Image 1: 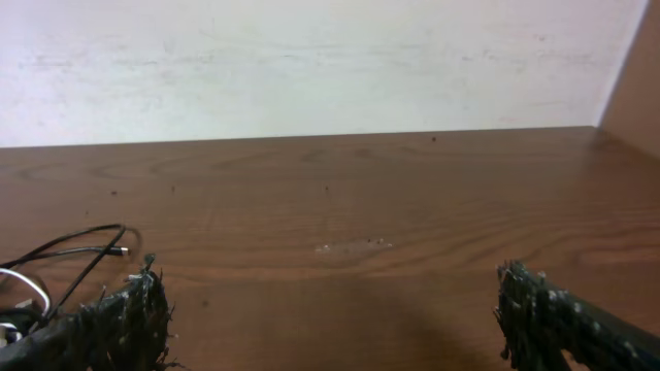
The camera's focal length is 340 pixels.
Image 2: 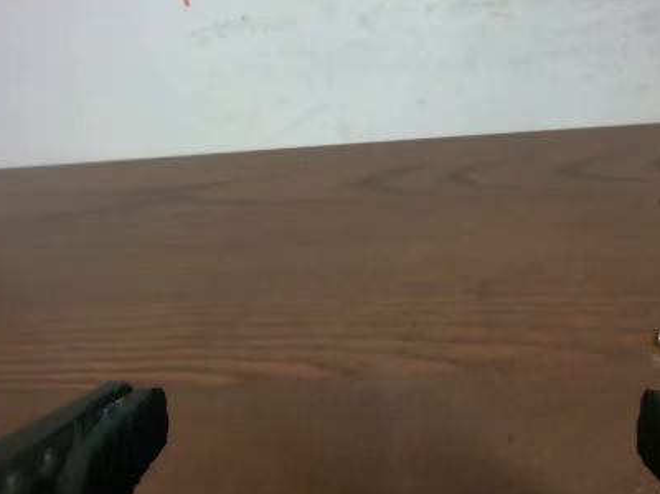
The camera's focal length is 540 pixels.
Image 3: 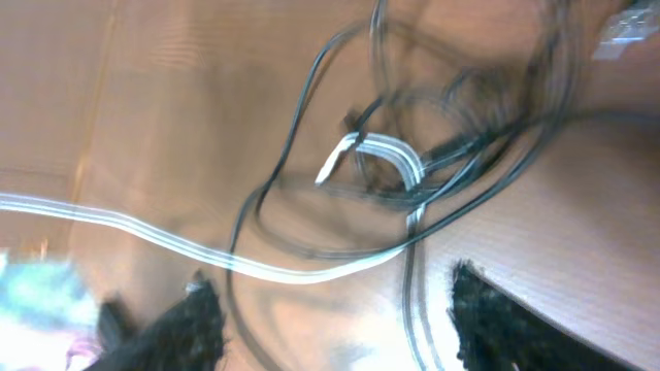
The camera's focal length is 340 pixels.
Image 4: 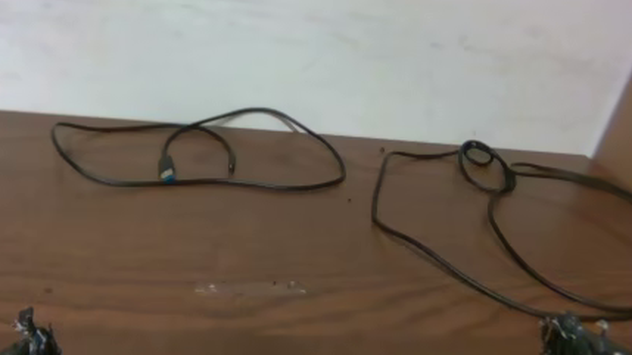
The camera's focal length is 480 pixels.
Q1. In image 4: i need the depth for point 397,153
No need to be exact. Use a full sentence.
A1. Point 397,153 appears at a camera distance of 24 inches.

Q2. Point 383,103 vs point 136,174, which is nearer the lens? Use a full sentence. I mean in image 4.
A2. Measured from the camera, the closer of point 383,103 and point 136,174 is point 136,174.

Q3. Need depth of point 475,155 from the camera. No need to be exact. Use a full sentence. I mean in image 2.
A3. The distance from the camera to point 475,155 is 22 inches.

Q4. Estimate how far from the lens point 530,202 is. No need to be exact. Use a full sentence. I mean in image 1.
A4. The estimated depth of point 530,202 from the camera is 16 inches.

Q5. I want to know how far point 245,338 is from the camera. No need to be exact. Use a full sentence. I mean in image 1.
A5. The scene depth at point 245,338 is 11 inches.

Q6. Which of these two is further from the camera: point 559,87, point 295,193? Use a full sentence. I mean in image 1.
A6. Looking at point 559,87 and point 295,193, the one further back is point 559,87.

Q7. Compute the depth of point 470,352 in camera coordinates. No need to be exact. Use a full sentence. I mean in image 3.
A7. The distance from the camera to point 470,352 comes out to 3 inches.

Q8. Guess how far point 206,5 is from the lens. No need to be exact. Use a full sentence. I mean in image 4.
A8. Relative to the camera, point 206,5 sits at a depth of 21 inches.

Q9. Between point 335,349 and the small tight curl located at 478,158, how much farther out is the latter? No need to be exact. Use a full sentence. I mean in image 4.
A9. The extra depth of the small tight curl located at 478,158 over point 335,349 is 13 inches.

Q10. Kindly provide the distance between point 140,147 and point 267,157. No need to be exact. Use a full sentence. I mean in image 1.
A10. The Euclidean distance from point 140,147 to point 267,157 measures 10 inches.

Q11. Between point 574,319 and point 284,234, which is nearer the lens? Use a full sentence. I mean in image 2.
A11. Between point 284,234 and point 574,319, the lens is nearest to point 574,319.

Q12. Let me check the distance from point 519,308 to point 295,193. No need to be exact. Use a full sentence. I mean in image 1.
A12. The distance separating point 519,308 and point 295,193 is roughly 15 inches.

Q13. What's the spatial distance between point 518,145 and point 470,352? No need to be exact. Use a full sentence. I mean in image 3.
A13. The distance separating point 518,145 and point 470,352 is roughly 6 inches.

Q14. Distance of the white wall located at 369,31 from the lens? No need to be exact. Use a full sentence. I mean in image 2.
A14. The camera sees the white wall located at 369,31 at a depth of 21 inches.

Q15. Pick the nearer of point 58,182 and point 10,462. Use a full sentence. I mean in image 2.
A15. Of point 58,182 and point 10,462, the camera is closer to point 10,462.

